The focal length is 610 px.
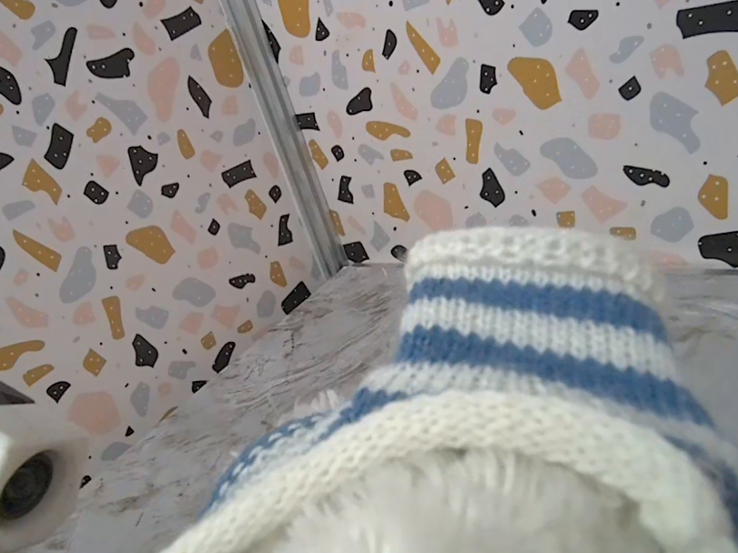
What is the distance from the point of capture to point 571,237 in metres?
0.122

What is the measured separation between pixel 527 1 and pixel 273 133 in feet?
1.281

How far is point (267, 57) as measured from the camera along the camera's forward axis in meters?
0.859

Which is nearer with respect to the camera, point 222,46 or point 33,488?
point 33,488

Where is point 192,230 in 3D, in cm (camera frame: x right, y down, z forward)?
(-23.6, -5.3, 80.5)

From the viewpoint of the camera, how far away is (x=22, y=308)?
2.148ft

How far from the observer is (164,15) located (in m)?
0.781

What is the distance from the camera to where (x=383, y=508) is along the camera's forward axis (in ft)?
0.276

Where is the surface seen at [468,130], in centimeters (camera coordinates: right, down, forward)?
(10.9, -15.1, 73.3)

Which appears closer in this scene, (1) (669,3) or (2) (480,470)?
(2) (480,470)

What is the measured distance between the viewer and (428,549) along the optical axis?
81 millimetres

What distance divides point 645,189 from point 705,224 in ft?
0.206

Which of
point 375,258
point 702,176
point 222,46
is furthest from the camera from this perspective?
point 375,258

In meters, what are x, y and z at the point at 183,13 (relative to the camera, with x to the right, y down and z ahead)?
(-0.239, -0.307, 0.800)

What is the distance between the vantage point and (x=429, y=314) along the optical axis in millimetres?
114

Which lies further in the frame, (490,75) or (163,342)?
(163,342)

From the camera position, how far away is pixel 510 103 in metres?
0.690

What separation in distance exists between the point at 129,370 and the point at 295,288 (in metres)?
0.276

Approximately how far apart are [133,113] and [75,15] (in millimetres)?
112

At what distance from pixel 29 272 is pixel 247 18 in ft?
1.371

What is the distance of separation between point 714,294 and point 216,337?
1.904 ft

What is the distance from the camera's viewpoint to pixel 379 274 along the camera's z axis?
847mm

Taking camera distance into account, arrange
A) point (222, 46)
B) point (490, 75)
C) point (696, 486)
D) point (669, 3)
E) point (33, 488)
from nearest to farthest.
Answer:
1. point (696, 486)
2. point (33, 488)
3. point (669, 3)
4. point (490, 75)
5. point (222, 46)
